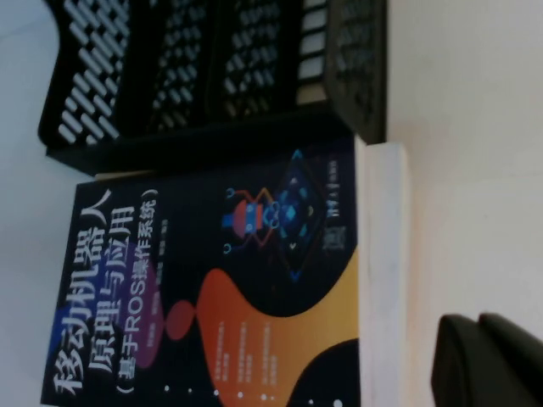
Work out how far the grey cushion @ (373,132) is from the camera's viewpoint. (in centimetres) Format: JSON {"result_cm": null}
Give the pixel coordinates of the book. Format: JSON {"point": [213, 287]}
